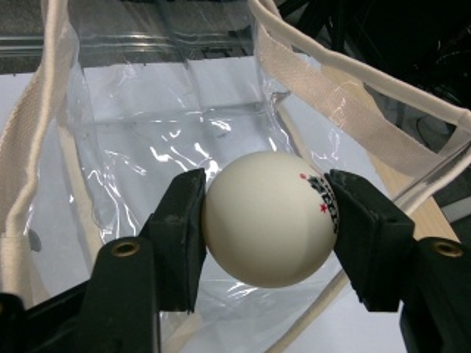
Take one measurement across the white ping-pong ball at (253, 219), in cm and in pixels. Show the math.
True size ≈ 3.6 cm
Edges: (203, 219), (337, 219)
Size in the image = 337 − 203 = 134 px
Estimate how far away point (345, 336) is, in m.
0.304
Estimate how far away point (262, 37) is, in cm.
24.1
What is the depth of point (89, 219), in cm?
26.8
